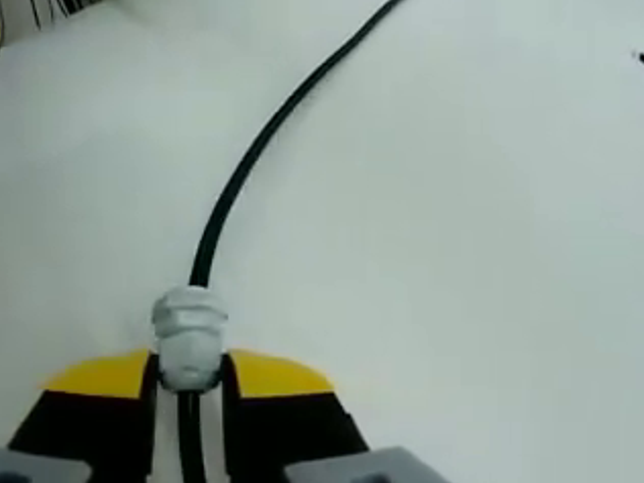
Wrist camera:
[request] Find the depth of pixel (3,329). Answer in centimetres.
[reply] 15.2 cm
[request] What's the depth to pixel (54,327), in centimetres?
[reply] 15.8 cm
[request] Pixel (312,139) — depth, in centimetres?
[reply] 22.6 cm
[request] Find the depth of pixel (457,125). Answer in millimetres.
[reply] 236 mm
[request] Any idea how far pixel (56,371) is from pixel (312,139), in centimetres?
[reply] 16.9 cm
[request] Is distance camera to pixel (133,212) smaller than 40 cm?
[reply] Yes
